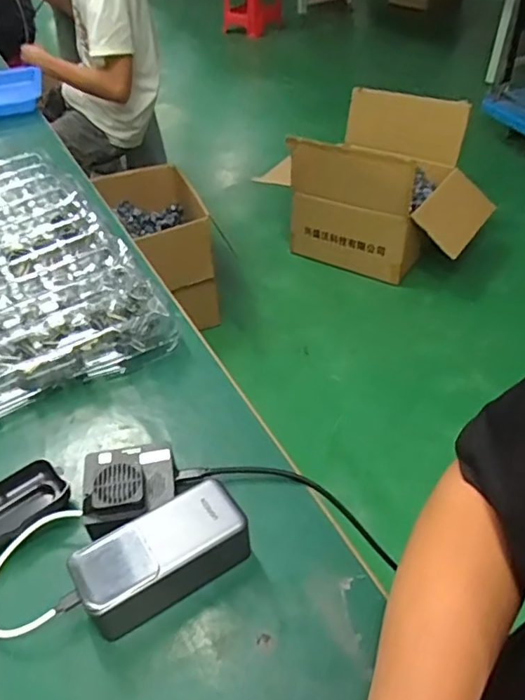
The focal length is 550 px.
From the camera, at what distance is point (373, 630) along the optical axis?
394 millimetres

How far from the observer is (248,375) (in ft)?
5.402

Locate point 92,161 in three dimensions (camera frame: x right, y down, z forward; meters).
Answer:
(-0.507, -0.556, 1.628)

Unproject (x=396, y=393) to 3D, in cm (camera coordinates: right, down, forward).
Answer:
(37.0, 12.5, 157.8)

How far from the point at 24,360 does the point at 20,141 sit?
66.0 cm

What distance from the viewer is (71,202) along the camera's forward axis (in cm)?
68.8

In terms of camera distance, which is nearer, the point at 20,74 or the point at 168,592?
the point at 168,592

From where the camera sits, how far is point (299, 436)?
4.917 feet

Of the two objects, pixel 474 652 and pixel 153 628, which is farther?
pixel 153 628

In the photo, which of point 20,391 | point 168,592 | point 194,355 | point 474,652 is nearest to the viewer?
point 474,652

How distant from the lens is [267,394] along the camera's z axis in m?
1.606

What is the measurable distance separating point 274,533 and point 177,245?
1247mm

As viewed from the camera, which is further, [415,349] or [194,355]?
[415,349]

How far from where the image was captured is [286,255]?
208.1cm

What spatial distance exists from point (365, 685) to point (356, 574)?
3.13 inches

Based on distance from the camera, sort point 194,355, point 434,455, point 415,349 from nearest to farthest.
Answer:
point 194,355
point 434,455
point 415,349

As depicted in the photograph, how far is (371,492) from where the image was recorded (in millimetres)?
1316

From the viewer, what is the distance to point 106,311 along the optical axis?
0.588 metres

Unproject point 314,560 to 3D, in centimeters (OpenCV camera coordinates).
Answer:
(4.0, 16.6, 43.0)

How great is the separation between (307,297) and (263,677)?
1.518 m

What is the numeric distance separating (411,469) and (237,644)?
3.758 feet

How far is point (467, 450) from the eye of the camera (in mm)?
382

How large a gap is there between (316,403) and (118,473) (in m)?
1.149
